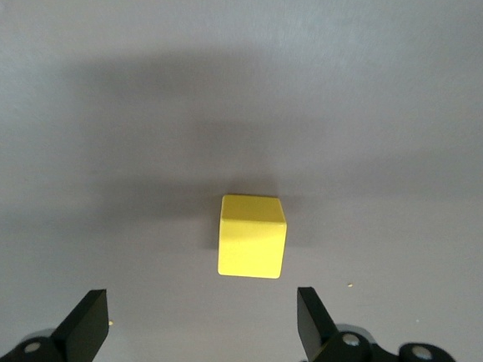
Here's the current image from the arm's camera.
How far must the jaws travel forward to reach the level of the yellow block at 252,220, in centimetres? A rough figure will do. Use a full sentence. The along-axis distance from the fingertips to the yellow block at 252,220 works out to 8 centimetres.
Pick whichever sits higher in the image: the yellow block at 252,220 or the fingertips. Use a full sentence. In the image, the yellow block at 252,220 appears higher than the fingertips.
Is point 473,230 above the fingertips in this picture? Yep.
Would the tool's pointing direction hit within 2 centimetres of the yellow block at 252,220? Nope.
